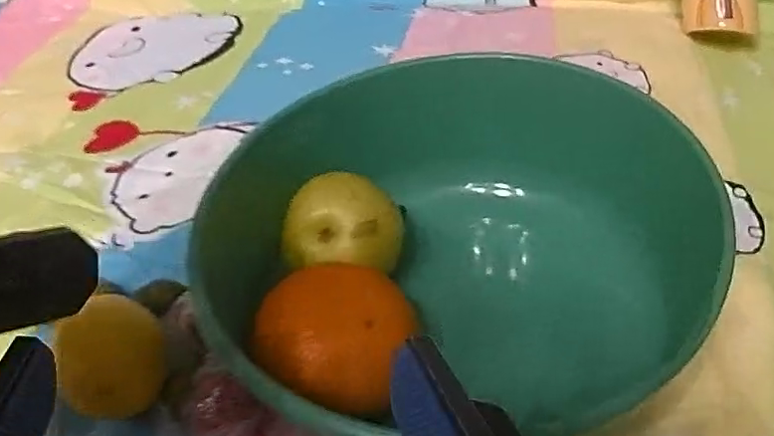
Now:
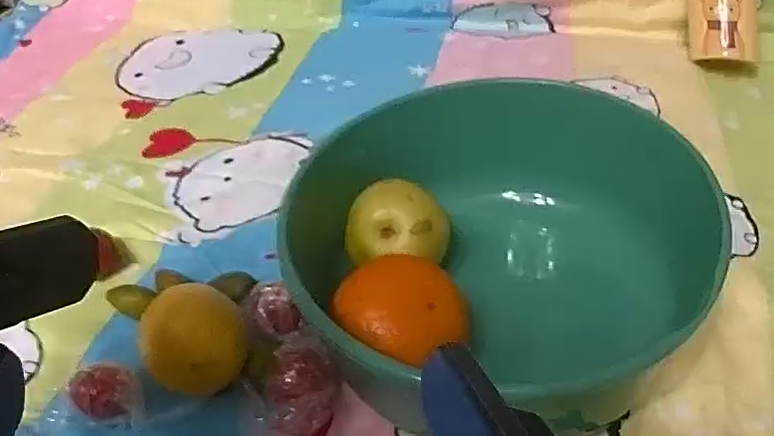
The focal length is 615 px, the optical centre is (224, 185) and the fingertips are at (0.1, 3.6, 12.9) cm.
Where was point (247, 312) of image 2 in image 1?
[168, 326]
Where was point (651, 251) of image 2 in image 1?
[641, 250]
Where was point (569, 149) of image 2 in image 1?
[547, 133]
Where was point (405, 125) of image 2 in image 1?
[357, 108]
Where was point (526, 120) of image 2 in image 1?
[493, 101]
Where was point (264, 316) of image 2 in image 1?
[185, 330]
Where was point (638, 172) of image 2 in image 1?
[626, 158]
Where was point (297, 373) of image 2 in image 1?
[219, 398]
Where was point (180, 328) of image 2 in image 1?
[91, 344]
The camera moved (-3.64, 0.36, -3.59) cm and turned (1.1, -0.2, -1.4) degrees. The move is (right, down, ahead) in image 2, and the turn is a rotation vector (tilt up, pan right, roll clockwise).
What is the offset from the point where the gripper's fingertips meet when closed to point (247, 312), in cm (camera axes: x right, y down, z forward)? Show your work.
Match in image 1: (168, 326)
Lens distortion: small
With the camera's turn undone = (168, 326) rotated by (-1.1, 0.2, 1.4) degrees = (166, 337)
Shift in x = 166 − 247 = -81 px
Pixels from centre = 166 − 224 = -58 px
Depth = (focal length × move right − pixels from centre × move ahead) ÷ shift = (615 × (-3.64) − (-58) × (-3.59)) ÷ (-81) = (-2238.6 − 208.22) ÷ (-81) = -2446.82 ÷ (-81) = 30.2 cm
Right of the camera = (x − centre x) × depth ÷ focal length = (247 − 224) × 30.2 ÷ 615 = 1.1 cm
Down from the camera = (y − centre y) × depth ÷ focal length = (312 − 185) × 30.2 ÷ 615 = 6.2 cm
From the fingertips = (right, down, depth) − fingertips = (1.1, 6.2, 30.2) − (0.1, 3.6, 12.9) = (1.0, 2.6, 17.3) cm
Is that point where the fingertips would close? no
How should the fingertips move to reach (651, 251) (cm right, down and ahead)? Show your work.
Match in image 1: (641, 250)
Lens distortion: large, but it has little effect on this depth
With the camera's turn undone = (641, 250) rotated by (-1.1, 0.2, 1.4) degrees = (643, 272)
Shift in y = 272 − 251 = 21 px
Pixels from centre = 272 − 185 = 87 px
Depth = (focal length × move down − pixels from centre × move ahead) ÷ shift = (615 × 0.36 − 87 × (-3.59)) ÷ 21 = (221.4 − (-312.33)) ÷ 21 = 533.73 ÷ 21 = 25.4 cm
Right of the camera ≈ 21.5 cm
Down from the camera ≈ 3.3 cm
From the fingertips = (right, down, depth) − fingertips = (21.5, 3.3, 25.4) − (0.1, 3.6, 12.9) = (21.4, -0.3, 12.5) cm
Is that point where the fingertips would close? no
